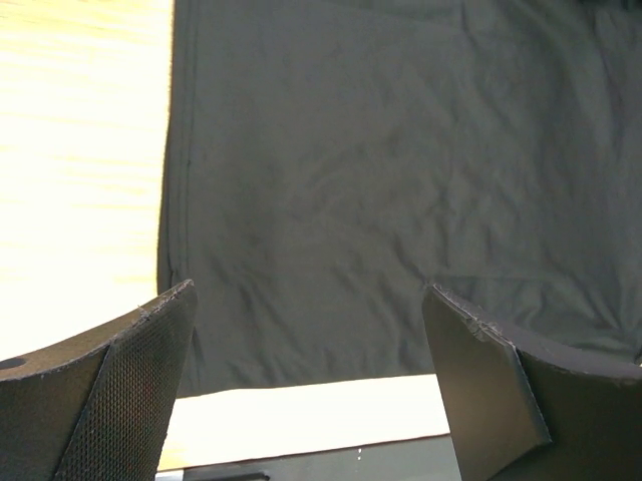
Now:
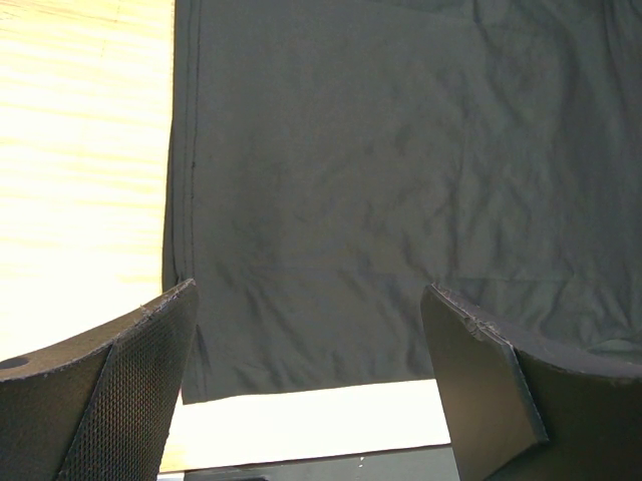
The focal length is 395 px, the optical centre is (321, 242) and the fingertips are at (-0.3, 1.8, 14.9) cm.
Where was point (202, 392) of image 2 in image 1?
[196, 386]
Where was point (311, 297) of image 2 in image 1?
[303, 293]
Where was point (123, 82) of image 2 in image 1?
[114, 87]
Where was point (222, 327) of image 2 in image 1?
[215, 322]
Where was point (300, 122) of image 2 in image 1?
[293, 123]
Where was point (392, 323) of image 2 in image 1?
[384, 319]
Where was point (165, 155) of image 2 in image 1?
[160, 155]
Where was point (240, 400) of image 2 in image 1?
[233, 394]
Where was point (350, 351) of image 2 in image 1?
[342, 346]
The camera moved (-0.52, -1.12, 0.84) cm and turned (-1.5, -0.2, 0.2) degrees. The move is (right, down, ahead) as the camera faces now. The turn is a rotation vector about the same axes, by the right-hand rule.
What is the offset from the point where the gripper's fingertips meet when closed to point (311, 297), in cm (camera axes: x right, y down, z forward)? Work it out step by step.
Match in image 1: (303, 293)
Lens distortion: small
Corrected for the turn = (303, 293) rotated by (1.5, 0.2, -0.2) degrees = (305, 283)
Shift in y = 283 - 297 = -14 px
Pixels from centre = 283 - 242 = 41 px
Depth = (focal length * move down - pixels from centre * move ahead) / shift = (395 * (-1.12) - 41 * 0.84) / (-14) = (-442.4 - 34.44) / (-14) = -476.84 / (-14) = 34.1 cm
Right of the camera = (x - centre x) * depth / focal length = (311 - 321) * 34.1 / 395 = -0.9 cm
Down from the camera = (y - centre y) * depth / focal length = (297 - 242) * 34.1 / 395 = 4.7 cm
From the fingertips = (right, down, depth) - fingertips = (-0.9, 4.7, 34.1) - (-0.3, 1.8, 14.9) = (-0.6, 2.9, 19.2) cm
Would the fingertips close on that exact spot? no
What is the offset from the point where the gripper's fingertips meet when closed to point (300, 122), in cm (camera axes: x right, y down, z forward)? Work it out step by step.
Match in image 1: (293, 123)
Lens distortion: small
Corrected for the turn = (293, 123) rotated by (1.5, 0.2, -0.2) degrees = (294, 112)
Shift in y = 112 - 122 = -10 px
Pixels from centre = 112 - 242 = -130 px
Depth = (focal length * move down - pixels from centre * move ahead) / shift = (395 * (-1.12) - (-130) * 0.84) / (-10) = (-442.4 - (-109.2)) / (-10) = -333.2 / (-10) = 33.3 cm
Right of the camera = (x - centre x) * depth / focal length = (300 - 321) * 33.3 / 395 = -1.8 cm
Down from the camera = (y - centre y) * depth / focal length = (122 - 242) * 33.3 / 395 = -10.1 cm
From the fingertips = (right, down, depth) - fingertips = (-1.8, -10.1, 33.3) - (-0.3, 1.8, 14.9) = (-1.5, -11.9, 18.4) cm
Would the fingertips close on that exact spot? no
